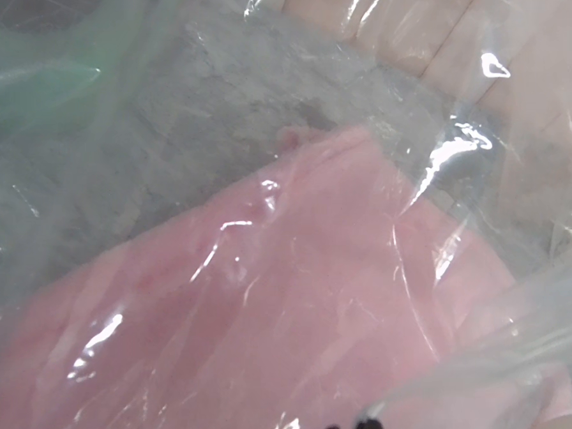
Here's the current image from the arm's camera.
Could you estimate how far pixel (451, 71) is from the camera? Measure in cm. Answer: Seen from the camera, pixel (451, 71) lies at a depth of 35.2 cm.
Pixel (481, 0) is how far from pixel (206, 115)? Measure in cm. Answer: Measured point to point, pixel (206, 115) and pixel (481, 0) are 22.6 cm apart.
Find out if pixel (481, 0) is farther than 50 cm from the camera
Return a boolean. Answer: false
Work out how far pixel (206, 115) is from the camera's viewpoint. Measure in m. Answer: The z-distance from the camera to pixel (206, 115) is 0.274 m.
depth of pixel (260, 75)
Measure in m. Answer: The camera sees pixel (260, 75) at a depth of 0.301 m.
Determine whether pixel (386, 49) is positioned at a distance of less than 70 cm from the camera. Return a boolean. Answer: true
